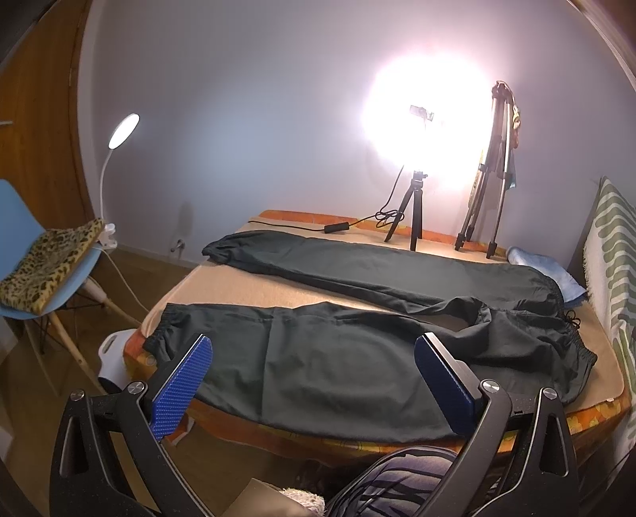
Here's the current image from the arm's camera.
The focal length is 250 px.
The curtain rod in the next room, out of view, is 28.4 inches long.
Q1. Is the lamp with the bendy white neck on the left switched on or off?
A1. The lamp on the left is switched on.

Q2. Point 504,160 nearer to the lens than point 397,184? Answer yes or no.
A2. yes

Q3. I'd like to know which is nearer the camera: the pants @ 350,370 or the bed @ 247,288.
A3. Going with the pants.

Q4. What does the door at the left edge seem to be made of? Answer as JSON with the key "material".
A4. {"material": "wood"}

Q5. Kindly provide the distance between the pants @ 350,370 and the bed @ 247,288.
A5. Best guess: 25.2 centimeters.

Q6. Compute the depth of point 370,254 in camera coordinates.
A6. About 55.6 centimeters from the camera.

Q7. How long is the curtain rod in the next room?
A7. The curtain rod in the next room is 28.4 inches long.

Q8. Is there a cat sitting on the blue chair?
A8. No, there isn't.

